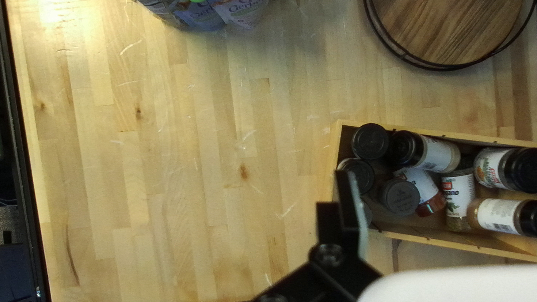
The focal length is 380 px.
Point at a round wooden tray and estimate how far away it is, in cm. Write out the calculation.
Position in the image: (441, 26)
Edges: (373, 28), (512, 28)
Apparent size = 512 - 373 = 139 px
Actual size ≈ 20.0 cm
Distance = focal length * actual size / apparent size = 380 * 20.0 / 139 = 54.7 cm
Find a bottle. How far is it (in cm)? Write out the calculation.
Position in the image: (514, 216)
Edges: (509, 233), (514, 200)
Apparent size = sqrt((514 - 509)^2 + (233 - 200)^2) = 33 px
Actual size ≈ 4.1 cm
Distance = focal length * actual size / apparent size = 380 * 4.1 / 33 = 47.2 cm
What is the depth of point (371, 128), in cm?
45.7
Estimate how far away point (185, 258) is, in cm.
58.1
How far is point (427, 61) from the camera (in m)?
0.547
